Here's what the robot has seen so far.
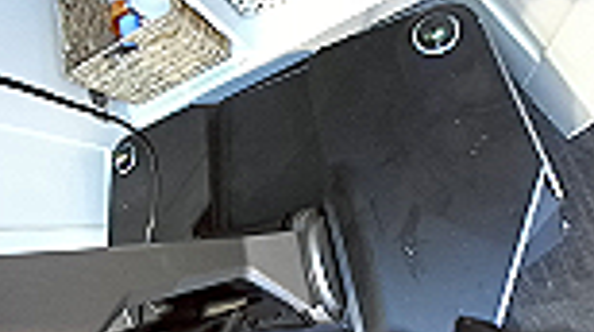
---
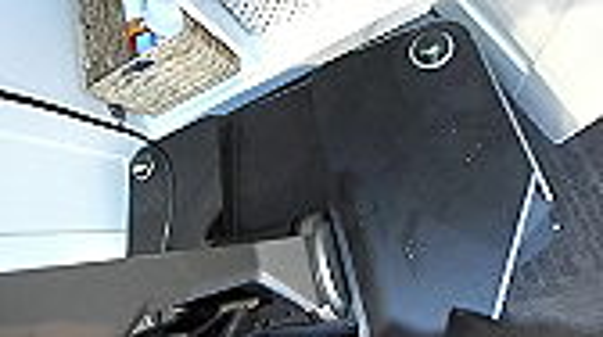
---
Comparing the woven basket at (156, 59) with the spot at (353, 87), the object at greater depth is the woven basket at (156, 59).
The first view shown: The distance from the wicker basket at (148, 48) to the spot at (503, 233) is 69.1 centimetres.
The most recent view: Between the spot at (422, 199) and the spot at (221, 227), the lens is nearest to the spot at (422, 199).
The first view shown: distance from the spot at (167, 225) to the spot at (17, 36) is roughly 54.3 centimetres
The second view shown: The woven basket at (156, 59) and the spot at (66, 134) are 25.8 centimetres apart.
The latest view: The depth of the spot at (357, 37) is 75.1 centimetres.
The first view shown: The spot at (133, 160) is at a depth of 60.3 centimetres.
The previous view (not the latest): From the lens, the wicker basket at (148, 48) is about 68.5 centimetres away.
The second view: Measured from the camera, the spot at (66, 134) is 68.1 centimetres away.
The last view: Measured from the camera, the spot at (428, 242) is 37.6 centimetres away.
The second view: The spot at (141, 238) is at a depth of 58.3 centimetres.
